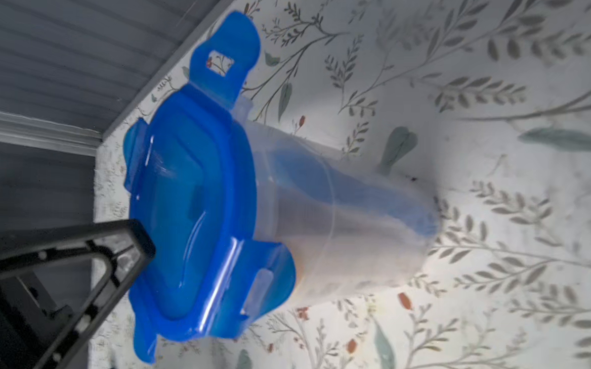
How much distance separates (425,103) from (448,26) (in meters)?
0.04

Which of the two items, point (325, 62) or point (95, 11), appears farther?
point (95, 11)

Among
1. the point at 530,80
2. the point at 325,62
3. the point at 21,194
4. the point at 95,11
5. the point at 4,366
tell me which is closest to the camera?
the point at 4,366

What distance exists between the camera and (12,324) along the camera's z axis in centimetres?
10.7

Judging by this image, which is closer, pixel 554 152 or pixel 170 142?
pixel 170 142

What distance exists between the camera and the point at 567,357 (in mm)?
160

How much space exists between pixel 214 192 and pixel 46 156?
0.83 meters

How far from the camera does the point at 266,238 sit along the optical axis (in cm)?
10.4

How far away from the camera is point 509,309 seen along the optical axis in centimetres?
17.7

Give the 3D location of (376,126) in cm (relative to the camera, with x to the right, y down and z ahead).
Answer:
(5.3, -3.6, 24.4)

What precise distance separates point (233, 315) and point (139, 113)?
546 millimetres

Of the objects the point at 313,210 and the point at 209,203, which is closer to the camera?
the point at 209,203

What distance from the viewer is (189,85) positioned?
0.397ft

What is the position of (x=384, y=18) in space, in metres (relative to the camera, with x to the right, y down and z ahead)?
(0.059, -0.105, 0.249)

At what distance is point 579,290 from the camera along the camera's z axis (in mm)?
161

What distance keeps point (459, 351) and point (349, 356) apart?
7.3cm

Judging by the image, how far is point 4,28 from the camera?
1.458 ft

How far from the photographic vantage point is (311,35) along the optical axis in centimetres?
29.8

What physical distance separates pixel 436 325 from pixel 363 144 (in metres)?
0.12

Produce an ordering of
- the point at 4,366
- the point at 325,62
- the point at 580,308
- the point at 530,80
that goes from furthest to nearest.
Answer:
the point at 325,62, the point at 530,80, the point at 580,308, the point at 4,366

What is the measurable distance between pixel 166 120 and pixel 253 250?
6.1 cm

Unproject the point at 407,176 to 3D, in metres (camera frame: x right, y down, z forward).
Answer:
(0.068, -0.004, 0.223)

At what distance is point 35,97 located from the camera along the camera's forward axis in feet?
2.00
